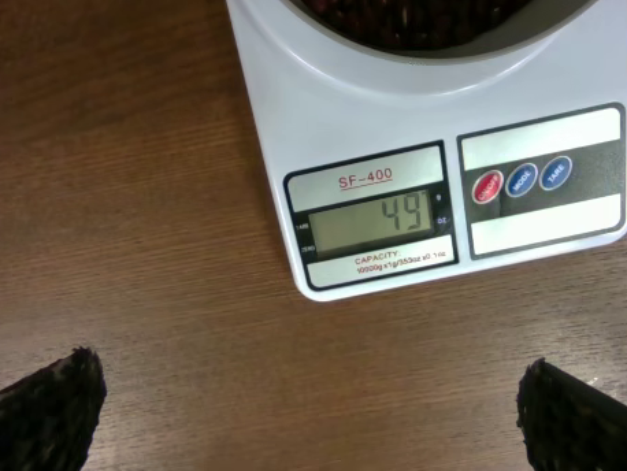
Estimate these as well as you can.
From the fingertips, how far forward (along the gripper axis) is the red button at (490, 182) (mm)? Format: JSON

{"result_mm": 107}

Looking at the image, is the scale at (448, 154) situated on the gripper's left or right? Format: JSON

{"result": "right"}

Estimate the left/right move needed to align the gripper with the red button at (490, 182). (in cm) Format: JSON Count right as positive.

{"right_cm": 7.3}

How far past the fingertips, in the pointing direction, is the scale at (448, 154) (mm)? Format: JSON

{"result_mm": 108}

